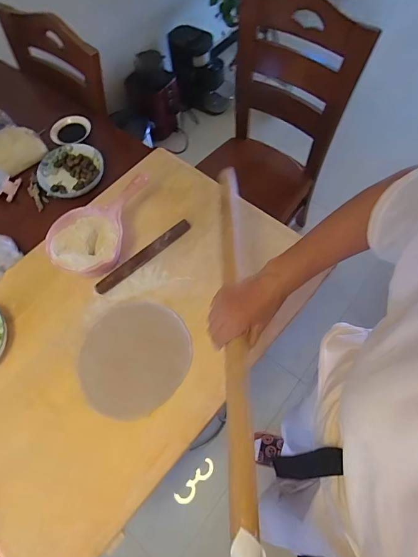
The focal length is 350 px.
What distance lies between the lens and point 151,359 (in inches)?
26.84

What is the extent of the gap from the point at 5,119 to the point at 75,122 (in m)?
0.20

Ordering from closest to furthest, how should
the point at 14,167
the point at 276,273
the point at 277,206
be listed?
the point at 276,273 < the point at 14,167 < the point at 277,206

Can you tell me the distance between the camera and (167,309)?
73.4cm

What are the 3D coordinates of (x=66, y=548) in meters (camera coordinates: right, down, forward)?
(-0.225, 0.426, 0.562)

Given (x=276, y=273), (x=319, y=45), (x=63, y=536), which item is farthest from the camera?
(x=319, y=45)

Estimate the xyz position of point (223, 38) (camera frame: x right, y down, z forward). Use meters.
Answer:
(0.080, -1.355, 1.944)

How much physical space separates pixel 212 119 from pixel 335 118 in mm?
786

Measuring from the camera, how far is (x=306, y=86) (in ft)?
4.06

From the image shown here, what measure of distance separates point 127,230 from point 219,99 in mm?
1567

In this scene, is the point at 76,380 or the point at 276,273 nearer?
the point at 276,273

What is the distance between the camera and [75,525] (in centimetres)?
57.9

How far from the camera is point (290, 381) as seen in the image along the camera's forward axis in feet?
4.52

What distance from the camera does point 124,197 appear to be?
750 mm

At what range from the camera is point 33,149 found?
36.94 inches

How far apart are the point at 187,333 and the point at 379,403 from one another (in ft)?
1.49

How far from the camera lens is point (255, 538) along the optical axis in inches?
15.24

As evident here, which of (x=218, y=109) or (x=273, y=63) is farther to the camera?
(x=218, y=109)

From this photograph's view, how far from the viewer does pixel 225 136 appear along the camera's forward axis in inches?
78.94

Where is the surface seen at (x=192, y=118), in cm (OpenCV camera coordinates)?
(-9.1, -89.3, 192.8)

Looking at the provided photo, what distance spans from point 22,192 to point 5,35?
556 millimetres

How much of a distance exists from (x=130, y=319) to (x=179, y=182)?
1.207ft

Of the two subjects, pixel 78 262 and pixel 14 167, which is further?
pixel 14 167
